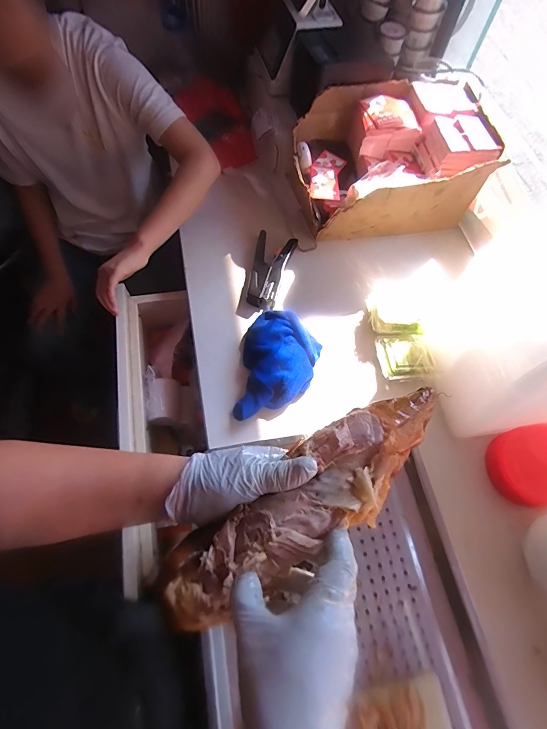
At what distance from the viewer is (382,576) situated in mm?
498

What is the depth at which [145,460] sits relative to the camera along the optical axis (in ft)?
1.105

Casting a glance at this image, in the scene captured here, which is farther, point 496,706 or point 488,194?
point 488,194

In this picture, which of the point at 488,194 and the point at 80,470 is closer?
the point at 80,470

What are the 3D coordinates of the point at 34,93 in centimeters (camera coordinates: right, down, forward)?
(-49.2, -55.9, 75.3)

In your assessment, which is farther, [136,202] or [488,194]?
[136,202]

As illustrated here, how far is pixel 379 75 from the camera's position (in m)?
0.836

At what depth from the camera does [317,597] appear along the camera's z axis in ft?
0.822

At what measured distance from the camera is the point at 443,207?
2.388 feet

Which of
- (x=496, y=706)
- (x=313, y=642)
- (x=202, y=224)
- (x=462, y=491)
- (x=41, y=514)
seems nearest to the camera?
(x=313, y=642)

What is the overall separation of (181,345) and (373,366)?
38.5 cm

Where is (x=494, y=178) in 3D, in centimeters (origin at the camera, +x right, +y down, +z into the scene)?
(40.8, -34.4, 67.6)

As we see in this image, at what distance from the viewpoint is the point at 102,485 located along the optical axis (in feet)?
1.018

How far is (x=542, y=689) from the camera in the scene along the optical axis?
1.603 ft

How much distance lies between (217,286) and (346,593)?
0.576 m

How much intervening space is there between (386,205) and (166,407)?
0.556 m

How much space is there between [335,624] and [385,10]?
106.0cm

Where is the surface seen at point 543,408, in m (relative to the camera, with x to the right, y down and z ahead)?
(0.383, 0.063, 0.518)

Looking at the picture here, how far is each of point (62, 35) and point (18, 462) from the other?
771mm

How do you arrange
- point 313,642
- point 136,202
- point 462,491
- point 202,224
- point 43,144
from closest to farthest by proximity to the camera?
point 313,642 → point 462,491 → point 202,224 → point 43,144 → point 136,202

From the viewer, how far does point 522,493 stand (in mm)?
568

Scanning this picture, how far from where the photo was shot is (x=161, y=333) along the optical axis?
854 mm

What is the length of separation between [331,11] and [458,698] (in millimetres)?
1180
